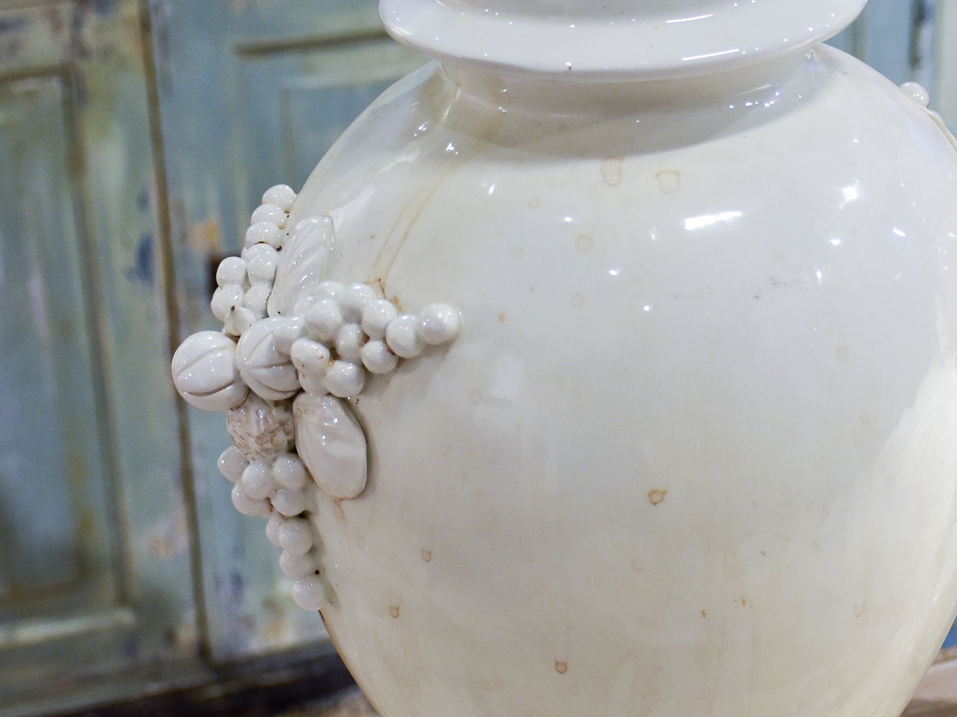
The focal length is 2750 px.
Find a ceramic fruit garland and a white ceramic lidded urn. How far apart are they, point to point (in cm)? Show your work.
Ceramic fruit garland: at (295, 376), depth ≈ 106.6 cm
White ceramic lidded urn: at (631, 422), depth ≈ 101.3 cm
Offset in the image plane ≈ 13.2 cm
Depth offset = 106.6 - 101.3 = 5.3 cm
Straight-line distance = √(offset in the image plane² + depth offset²) = √(13.2² + 5.3²) = 14.2 cm
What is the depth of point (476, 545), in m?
1.037
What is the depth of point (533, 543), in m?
1.029
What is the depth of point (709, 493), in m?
1.021
